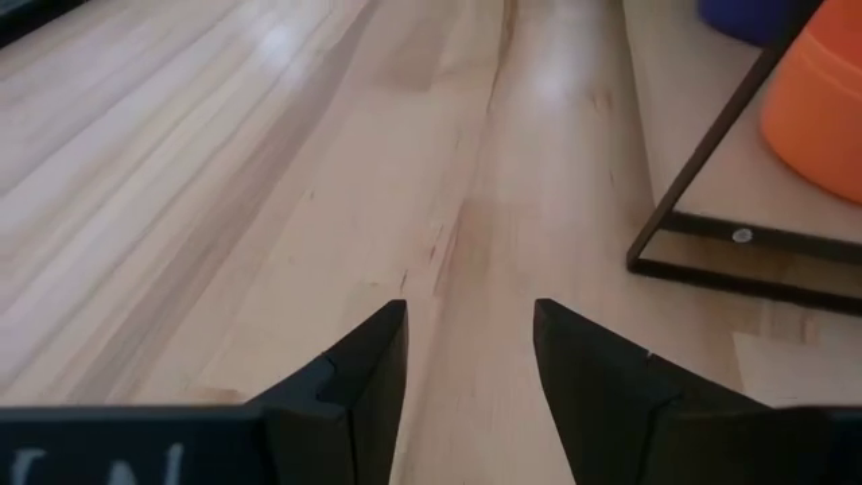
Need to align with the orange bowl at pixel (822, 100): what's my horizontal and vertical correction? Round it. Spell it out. six inches right, then two inches up
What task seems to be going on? No clear task is visible; the open gripper is just held over a bare stretch of the surface, next to a small rack.
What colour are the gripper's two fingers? Black
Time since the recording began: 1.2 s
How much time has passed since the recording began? 1.2 seconds
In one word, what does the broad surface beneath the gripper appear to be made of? Wood
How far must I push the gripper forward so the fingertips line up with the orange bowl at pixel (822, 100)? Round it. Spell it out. four inches
